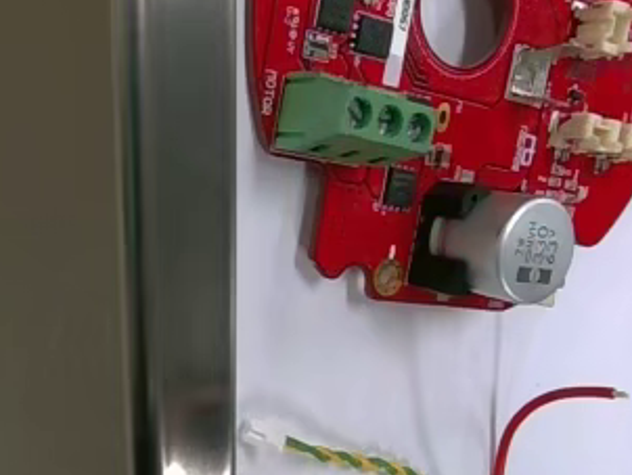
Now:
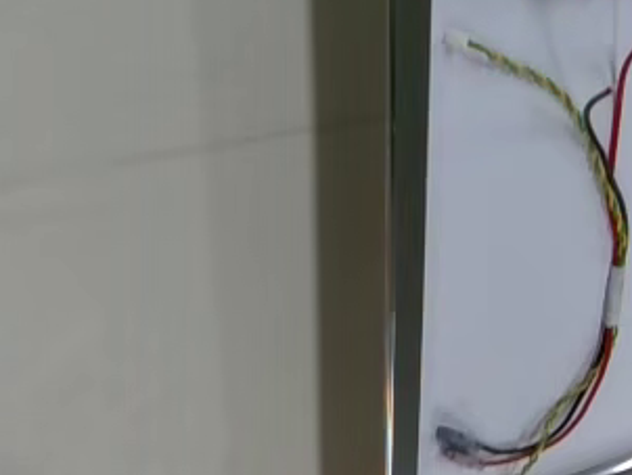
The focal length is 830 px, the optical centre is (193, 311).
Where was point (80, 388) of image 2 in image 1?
out of view
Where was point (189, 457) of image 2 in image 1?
out of view
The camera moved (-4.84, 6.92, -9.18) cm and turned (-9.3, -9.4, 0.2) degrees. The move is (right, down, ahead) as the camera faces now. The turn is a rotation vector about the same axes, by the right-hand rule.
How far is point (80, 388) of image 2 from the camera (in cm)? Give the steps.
Match in image 1: out of view, so can't triangulate
Depth ≈ 23.9 cm
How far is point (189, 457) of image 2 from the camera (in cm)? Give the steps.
Match in image 1: out of view, so can't triangulate
Depth ≈ 26.4 cm
